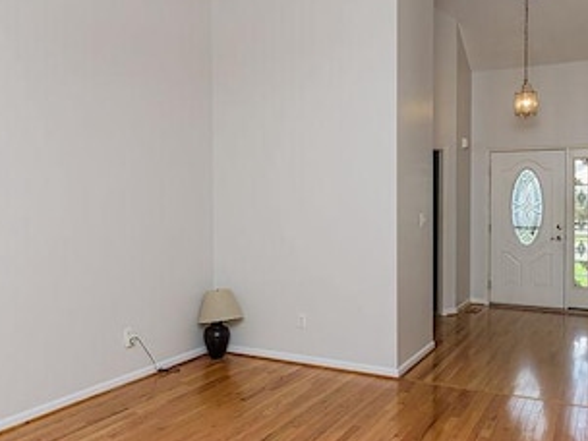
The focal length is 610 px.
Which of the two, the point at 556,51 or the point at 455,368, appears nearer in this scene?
the point at 455,368

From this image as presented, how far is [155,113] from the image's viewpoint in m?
4.87

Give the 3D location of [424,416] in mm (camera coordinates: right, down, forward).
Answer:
(839, 1265, 4027)

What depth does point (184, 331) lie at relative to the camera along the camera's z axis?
5.28 meters

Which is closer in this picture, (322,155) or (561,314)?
(322,155)

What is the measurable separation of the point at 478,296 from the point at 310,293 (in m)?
4.00

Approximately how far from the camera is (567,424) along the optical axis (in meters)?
3.91

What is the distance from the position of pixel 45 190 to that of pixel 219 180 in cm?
185

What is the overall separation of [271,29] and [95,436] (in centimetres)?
344

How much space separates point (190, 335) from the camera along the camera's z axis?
535cm

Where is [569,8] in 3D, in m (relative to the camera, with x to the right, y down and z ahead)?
(3.08, -2.38, 6.90)

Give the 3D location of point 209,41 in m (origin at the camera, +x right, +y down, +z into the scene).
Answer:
(-0.76, -1.60, 5.44)

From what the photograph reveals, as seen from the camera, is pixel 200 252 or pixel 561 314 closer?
pixel 200 252

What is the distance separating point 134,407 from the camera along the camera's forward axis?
416 centimetres

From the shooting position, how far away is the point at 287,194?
5.24 m

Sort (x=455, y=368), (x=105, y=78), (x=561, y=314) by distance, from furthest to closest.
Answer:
(x=561, y=314) → (x=455, y=368) → (x=105, y=78)

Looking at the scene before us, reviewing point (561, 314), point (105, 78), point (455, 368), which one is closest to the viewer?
point (105, 78)

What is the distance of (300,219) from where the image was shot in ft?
17.0

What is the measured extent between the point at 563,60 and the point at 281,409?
599 cm

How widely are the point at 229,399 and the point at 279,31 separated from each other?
300 cm

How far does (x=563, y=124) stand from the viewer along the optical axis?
7.83 metres

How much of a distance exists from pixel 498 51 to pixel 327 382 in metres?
5.18

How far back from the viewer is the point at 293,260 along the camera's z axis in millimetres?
5258
